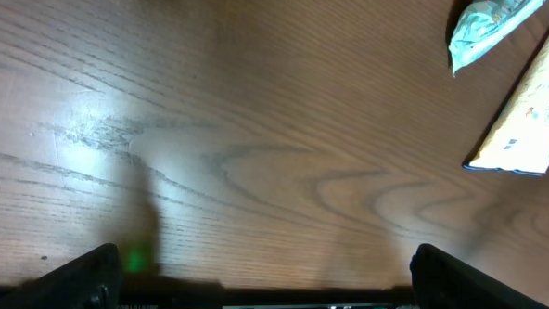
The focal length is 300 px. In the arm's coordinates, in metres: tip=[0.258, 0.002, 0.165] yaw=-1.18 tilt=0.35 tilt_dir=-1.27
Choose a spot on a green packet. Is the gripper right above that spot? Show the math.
Green packet: pixel (491, 17)
Going straight down, the gripper lands at: (186, 99)
Offset right in the image ≈ 0.274 m
Offset up in the image ≈ 0.060 m
Image right, in the arm's axes = (cos(yaw), sin(yaw)) = (cos(-1.18), sin(-1.18)) = (0.381, -0.925)
Image up, in the arm's axes = (-sin(yaw), cos(yaw)) = (0.925, 0.381)
Move = offset right · image right + offset up · image up = 0.274 · (0.381, -0.925) + 0.060 · (0.925, 0.381) = (0.160, -0.231) m
Goal = tip + move = (0.258, 0.002) + (0.160, -0.231) = (0.418, -0.229) m
Length of the move = √(0.160² + (-0.231)²) = 0.281 m
Lined up (within 0.02 m)? 0.281 ≥ 0.02, so no
